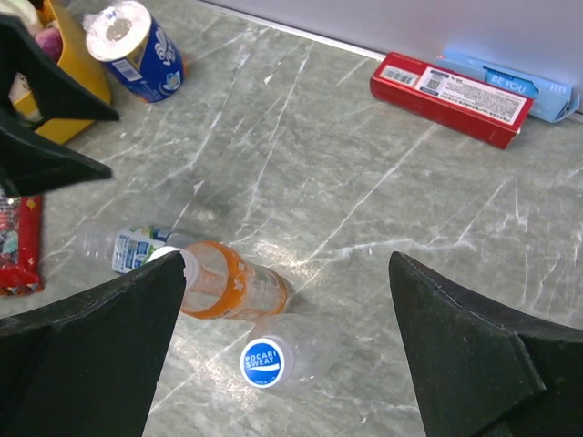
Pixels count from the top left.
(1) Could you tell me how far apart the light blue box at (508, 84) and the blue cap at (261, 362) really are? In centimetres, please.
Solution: 43.7
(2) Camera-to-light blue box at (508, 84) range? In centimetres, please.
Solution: 43.7
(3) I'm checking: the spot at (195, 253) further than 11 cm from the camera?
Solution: Yes
